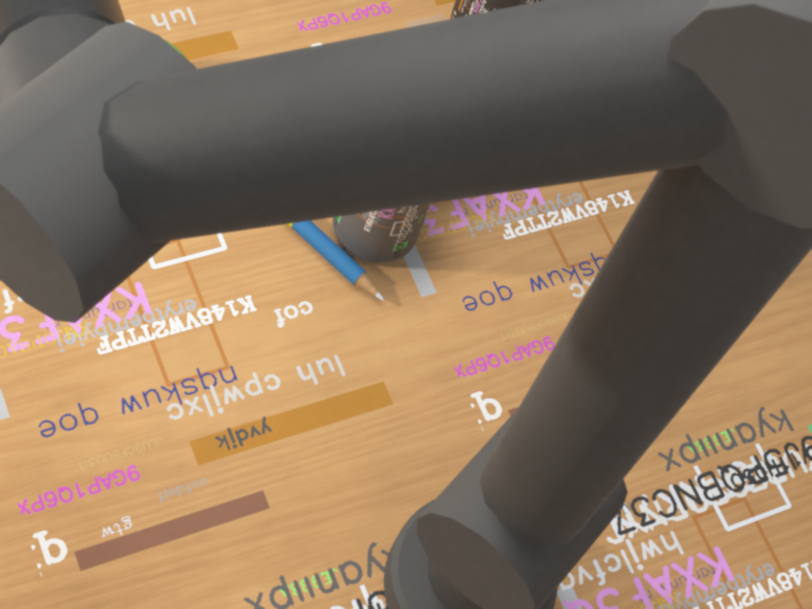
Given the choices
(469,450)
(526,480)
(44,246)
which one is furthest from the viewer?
(469,450)

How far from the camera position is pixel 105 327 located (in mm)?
1053

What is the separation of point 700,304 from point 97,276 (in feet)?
0.779

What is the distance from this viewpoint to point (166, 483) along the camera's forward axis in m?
1.009

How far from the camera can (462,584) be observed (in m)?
0.890

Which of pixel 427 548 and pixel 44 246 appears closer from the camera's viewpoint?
pixel 44 246

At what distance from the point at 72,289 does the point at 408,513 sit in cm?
49.0

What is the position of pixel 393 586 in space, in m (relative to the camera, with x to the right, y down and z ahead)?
(-0.008, 0.183, 0.974)

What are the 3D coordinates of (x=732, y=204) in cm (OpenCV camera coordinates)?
(11.7, -3.6, 53.8)

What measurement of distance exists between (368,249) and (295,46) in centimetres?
20.2

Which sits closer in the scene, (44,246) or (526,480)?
(44,246)

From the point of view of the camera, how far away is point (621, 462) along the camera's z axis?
73.8 centimetres

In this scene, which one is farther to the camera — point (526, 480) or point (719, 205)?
point (526, 480)

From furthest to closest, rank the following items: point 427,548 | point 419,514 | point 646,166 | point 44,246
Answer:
point 419,514, point 427,548, point 44,246, point 646,166

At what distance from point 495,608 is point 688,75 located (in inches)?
18.52

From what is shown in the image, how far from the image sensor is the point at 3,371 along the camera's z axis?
40.28 inches

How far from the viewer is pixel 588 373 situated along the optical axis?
677 millimetres

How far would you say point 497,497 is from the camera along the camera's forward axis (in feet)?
2.703

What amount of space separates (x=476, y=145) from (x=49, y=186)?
0.166 meters

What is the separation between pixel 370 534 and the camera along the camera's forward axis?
40.19 inches

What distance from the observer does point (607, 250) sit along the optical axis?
1.165 metres

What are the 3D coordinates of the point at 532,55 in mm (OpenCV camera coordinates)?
(43, -84, 509)

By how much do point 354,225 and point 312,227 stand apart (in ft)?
0.130
